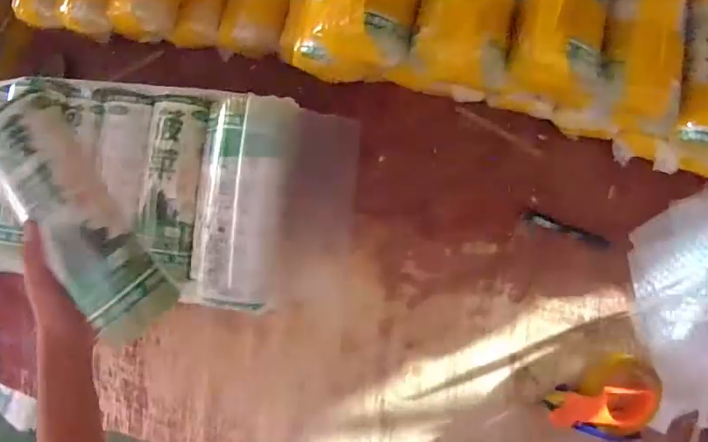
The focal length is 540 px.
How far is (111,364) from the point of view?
785 mm

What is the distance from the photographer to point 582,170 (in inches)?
27.37

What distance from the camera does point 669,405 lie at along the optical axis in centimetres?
65.3

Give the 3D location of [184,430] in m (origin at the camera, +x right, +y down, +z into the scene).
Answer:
(-0.274, 0.321, 0.773)

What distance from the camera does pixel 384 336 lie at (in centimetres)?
74.0

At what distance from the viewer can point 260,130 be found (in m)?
0.594

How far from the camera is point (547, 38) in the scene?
469 mm

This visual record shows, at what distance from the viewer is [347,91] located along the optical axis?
2.428ft

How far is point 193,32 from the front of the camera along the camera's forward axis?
0.699m

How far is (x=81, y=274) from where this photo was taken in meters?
0.422
